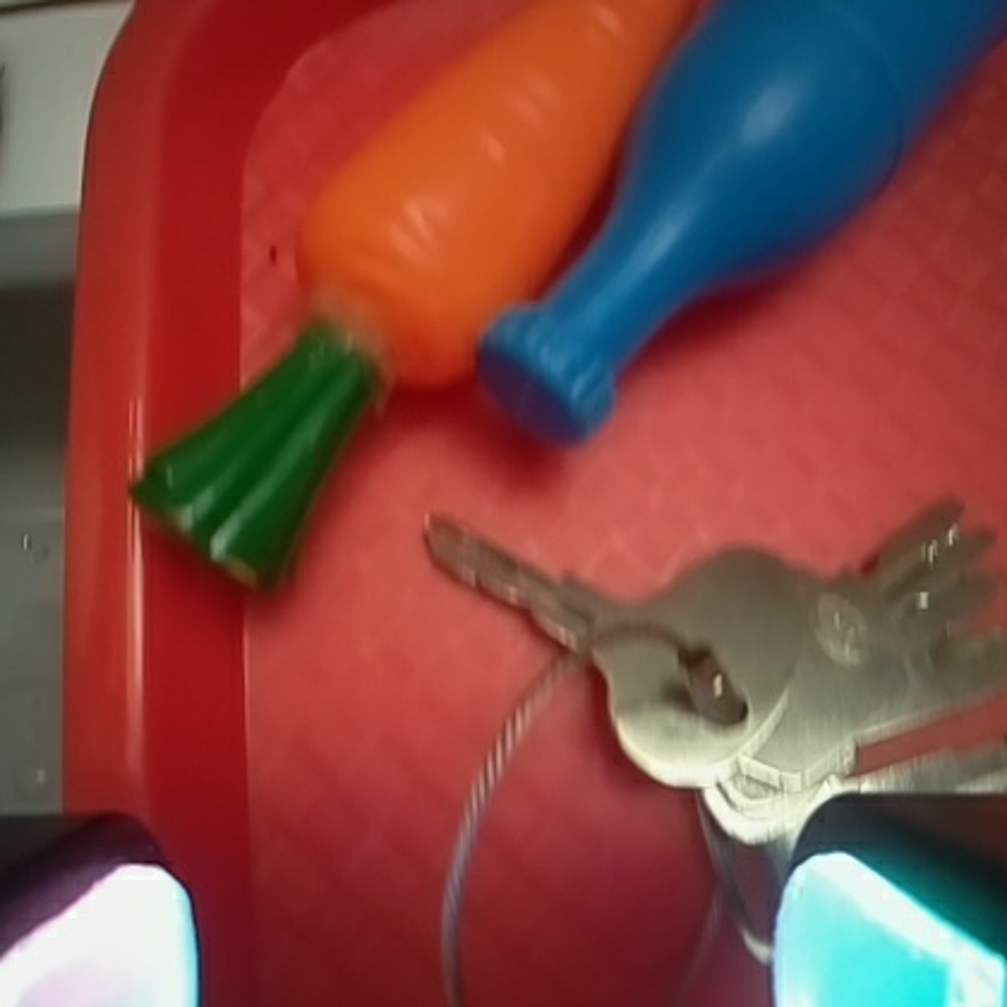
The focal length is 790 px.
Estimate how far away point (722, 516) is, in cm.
10.9
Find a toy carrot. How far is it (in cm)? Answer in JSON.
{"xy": [459, 207], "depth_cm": 9.1}
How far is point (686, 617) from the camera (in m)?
0.101
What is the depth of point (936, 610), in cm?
10.4
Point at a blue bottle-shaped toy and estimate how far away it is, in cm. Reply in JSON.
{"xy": [790, 106], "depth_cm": 9.1}
